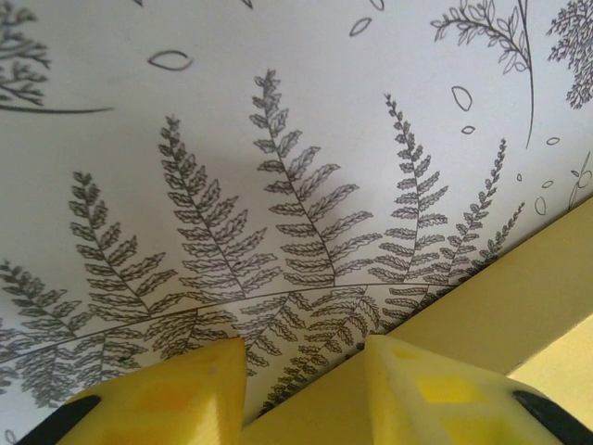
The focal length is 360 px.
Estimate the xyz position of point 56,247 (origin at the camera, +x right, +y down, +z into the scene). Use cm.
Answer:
(-4.5, 0.5, 6.6)

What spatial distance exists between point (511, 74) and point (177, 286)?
97mm

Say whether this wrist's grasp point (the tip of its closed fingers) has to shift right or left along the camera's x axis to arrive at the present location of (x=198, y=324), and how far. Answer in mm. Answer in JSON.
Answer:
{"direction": "left", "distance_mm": 26}

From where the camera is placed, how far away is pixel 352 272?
9.9 centimetres

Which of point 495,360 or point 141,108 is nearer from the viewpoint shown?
point 141,108

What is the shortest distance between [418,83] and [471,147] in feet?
0.089

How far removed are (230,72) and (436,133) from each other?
5.3cm

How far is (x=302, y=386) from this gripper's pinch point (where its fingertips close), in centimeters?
2.4

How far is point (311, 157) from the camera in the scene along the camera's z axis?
0.259ft

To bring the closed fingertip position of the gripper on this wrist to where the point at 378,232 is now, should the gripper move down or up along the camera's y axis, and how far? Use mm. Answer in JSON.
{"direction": "up", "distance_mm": 32}

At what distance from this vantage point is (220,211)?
0.076 metres

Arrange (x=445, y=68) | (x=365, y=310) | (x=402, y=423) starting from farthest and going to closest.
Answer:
1. (x=365, y=310)
2. (x=445, y=68)
3. (x=402, y=423)

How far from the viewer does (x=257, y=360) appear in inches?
3.90

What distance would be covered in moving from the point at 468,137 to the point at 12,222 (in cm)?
10.2

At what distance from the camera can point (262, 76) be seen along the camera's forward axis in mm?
67

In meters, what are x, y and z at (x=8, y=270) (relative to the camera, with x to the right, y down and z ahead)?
(-0.052, 0.008, 0.064)

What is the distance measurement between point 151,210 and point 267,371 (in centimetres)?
5.8

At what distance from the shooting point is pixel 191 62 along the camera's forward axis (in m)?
0.062

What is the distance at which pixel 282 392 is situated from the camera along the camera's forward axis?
0.358 feet

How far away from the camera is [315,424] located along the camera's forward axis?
9.6 cm

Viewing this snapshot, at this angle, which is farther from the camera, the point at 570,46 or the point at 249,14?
the point at 570,46

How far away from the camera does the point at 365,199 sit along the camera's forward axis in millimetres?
90

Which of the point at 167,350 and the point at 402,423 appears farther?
the point at 167,350

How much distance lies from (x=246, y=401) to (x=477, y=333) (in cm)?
7.0

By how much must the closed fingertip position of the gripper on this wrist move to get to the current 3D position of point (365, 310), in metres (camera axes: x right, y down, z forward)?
(0.018, -0.008, 0.014)

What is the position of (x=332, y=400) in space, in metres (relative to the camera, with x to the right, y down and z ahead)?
(0.009, 0.050, 0.100)

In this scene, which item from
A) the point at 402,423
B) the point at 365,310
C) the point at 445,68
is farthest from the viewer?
the point at 365,310
